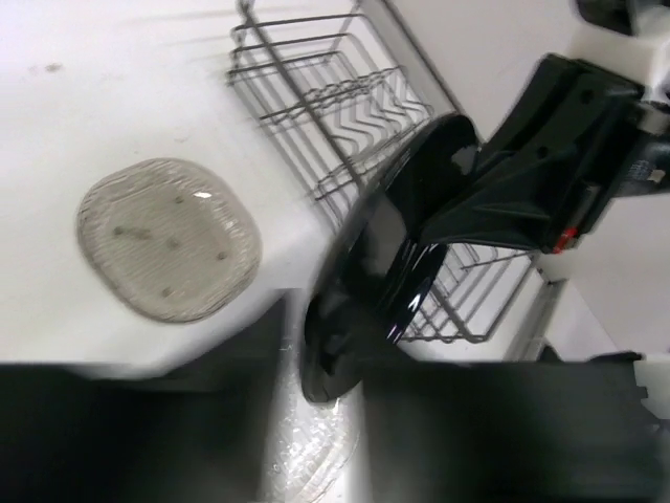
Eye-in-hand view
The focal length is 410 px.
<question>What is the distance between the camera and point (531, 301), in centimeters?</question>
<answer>69.2 cm</answer>
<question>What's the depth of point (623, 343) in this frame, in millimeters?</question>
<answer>772 mm</answer>
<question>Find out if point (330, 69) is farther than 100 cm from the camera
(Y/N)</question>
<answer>N</answer>
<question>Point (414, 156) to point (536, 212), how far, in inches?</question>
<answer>4.6 in</answer>
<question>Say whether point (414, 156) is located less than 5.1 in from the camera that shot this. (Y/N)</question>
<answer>N</answer>
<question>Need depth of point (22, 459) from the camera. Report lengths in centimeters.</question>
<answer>3.2 cm</answer>
